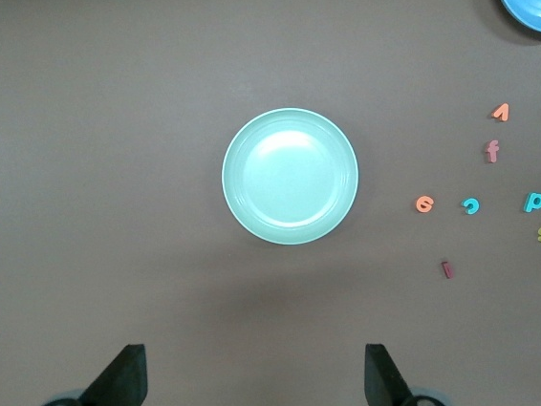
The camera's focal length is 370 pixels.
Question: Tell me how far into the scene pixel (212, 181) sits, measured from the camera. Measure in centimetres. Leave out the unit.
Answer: 56.4

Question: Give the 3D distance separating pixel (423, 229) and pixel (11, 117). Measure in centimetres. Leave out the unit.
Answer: 64.3

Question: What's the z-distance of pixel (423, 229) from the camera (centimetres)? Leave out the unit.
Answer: 57.1

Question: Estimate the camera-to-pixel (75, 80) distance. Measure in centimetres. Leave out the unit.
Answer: 54.8

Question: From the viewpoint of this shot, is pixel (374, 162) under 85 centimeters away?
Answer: yes

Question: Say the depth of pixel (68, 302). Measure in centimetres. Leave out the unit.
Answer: 58.7

